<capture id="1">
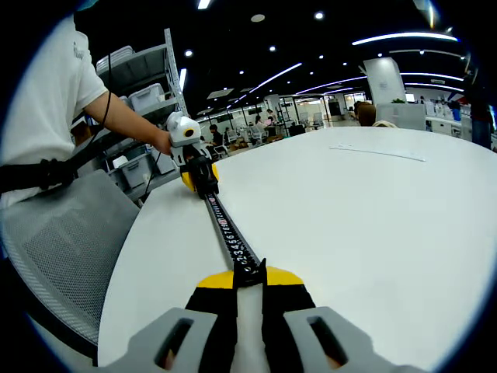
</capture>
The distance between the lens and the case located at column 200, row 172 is 334 millimetres.
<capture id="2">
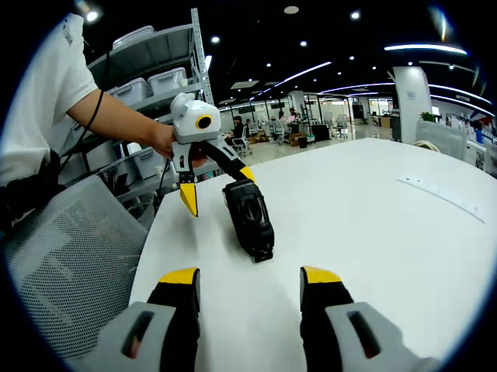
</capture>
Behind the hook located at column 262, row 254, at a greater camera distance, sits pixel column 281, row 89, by 5002 millimetres.
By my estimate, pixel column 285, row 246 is 208 millimetres from the camera.
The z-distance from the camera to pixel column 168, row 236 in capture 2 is 285 millimetres.
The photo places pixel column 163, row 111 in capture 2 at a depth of 1075 millimetres.
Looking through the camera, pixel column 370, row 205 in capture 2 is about 237 millimetres away.
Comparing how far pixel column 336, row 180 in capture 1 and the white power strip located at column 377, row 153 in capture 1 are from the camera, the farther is the white power strip located at column 377, row 153 in capture 1.
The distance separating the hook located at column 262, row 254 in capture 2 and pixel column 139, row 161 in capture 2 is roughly 1290 millimetres.
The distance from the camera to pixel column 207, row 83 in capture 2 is 834 millimetres.
